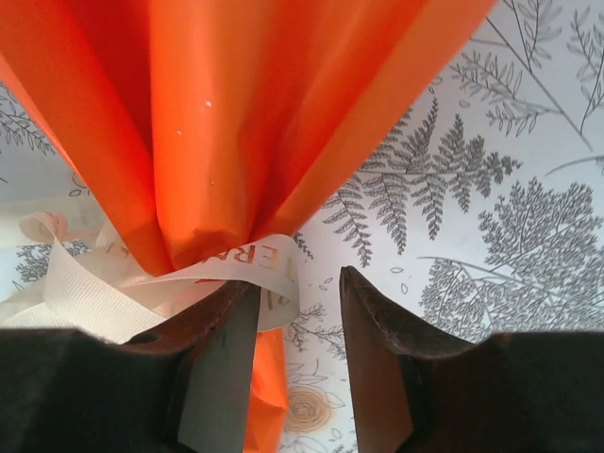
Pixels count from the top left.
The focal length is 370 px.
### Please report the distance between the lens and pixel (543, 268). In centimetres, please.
It's 19.5 centimetres away.

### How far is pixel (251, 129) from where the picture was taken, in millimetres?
I'd estimate 118 millimetres.

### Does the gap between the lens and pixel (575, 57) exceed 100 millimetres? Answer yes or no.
yes

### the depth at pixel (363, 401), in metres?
0.091 metres or so.

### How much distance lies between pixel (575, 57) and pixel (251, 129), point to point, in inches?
Just about 5.8 inches.

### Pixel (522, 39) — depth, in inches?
It's 6.2 inches away.

